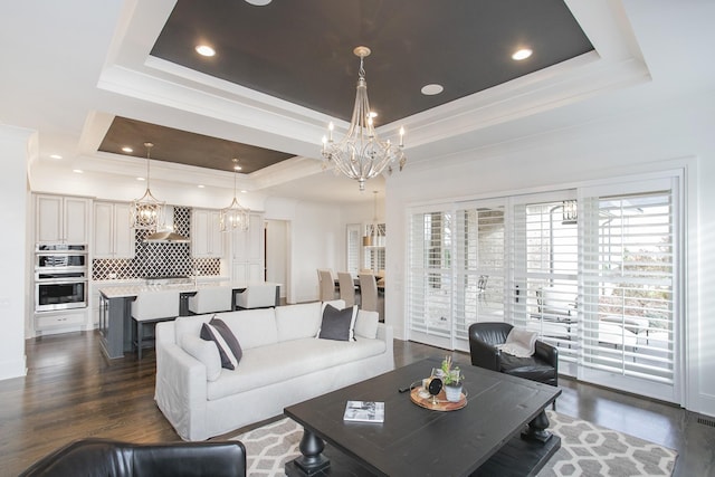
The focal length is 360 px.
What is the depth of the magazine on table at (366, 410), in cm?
229.9
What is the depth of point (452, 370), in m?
2.508
